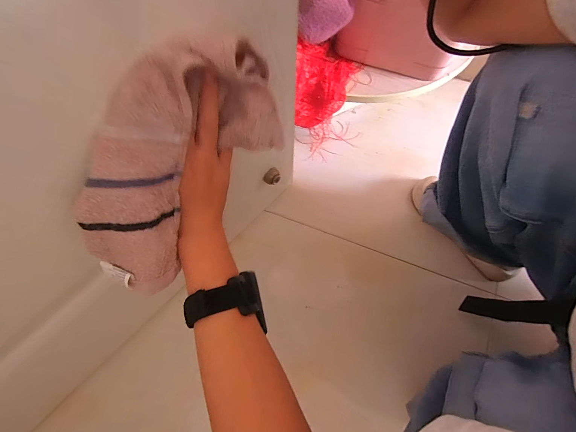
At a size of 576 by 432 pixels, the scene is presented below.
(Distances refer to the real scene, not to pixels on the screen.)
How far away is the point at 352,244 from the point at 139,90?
48.0cm

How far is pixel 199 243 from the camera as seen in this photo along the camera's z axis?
26.1 centimetres

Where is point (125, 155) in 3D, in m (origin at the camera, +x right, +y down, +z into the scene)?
(-0.112, -0.042, 0.195)

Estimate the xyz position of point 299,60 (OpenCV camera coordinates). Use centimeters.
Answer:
(2.0, -27.9, 50.7)

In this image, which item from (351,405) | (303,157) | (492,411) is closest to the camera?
(492,411)

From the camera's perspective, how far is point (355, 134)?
662 millimetres

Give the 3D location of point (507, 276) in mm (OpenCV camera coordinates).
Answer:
(406, 111, 523)

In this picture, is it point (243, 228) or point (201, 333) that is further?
point (243, 228)

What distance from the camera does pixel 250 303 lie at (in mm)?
300

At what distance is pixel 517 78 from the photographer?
0.231 meters

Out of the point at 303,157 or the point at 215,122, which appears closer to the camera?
the point at 215,122

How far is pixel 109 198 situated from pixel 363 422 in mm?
521

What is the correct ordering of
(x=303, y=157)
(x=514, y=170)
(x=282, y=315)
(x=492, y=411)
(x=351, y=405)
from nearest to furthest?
(x=492, y=411), (x=514, y=170), (x=351, y=405), (x=282, y=315), (x=303, y=157)

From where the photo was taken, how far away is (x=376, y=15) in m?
0.480

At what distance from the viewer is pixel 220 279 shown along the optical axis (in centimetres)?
24.8

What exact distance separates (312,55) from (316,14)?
9.3 centimetres

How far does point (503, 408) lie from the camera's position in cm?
20.1

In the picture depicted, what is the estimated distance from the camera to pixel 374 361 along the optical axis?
1.776ft

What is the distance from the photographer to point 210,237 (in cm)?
26.4

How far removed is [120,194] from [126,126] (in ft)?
0.157

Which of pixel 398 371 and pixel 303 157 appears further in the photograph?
pixel 303 157

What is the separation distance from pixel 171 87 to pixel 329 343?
52.6 cm

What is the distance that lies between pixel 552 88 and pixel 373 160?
16.92 inches
